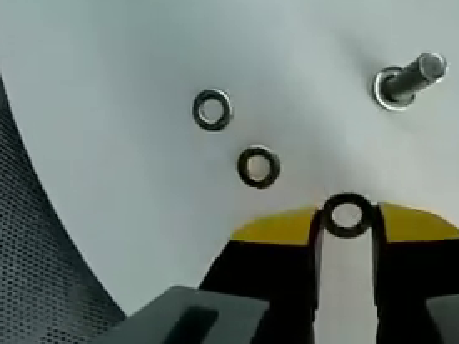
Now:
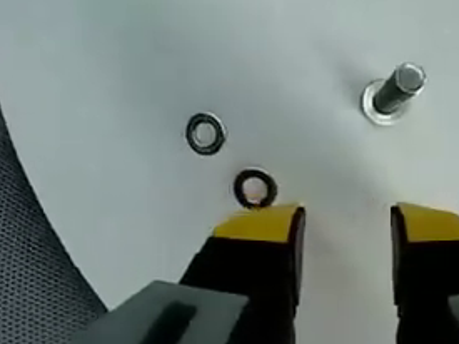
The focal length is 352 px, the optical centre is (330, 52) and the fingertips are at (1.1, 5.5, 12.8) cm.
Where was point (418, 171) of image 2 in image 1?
[426, 162]
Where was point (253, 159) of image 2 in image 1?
[259, 138]
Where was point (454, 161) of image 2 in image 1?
out of view
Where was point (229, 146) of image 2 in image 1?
[235, 123]
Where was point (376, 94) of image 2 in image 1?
[387, 81]
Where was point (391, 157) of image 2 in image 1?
[401, 146]
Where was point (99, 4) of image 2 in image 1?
out of view
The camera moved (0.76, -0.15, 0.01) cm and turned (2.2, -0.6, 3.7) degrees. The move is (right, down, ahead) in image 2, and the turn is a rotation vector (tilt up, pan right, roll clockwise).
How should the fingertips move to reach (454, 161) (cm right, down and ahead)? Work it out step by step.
In image 1: out of view, so can't triangulate
Estimated depth ≈ 14.9 cm
Right of the camera ≈ 5.7 cm
Down from the camera ≈ 5.0 cm
From the fingertips = (right, down, depth) - fingertips = (5.7, 5.0, 14.9) - (1.1, 5.5, 12.8) = (4.6, -0.5, 2.1) cm
Would closing now pinch that exact spot? no
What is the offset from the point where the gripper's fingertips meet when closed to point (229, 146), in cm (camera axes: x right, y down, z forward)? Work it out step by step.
In image 1: (235, 123)
Lens distortion: too large to triangulate
Estimated depth ≈ 15.2 cm
Right of the camera ≈ -4.6 cm
Down from the camera ≈ 4.3 cm
From the fingertips = (right, down, depth) - fingertips = (-4.6, 4.3, 15.2) - (1.1, 5.5, 12.8) = (-5.7, -1.2, 2.4) cm
Would closing now pinch that exact spot? no
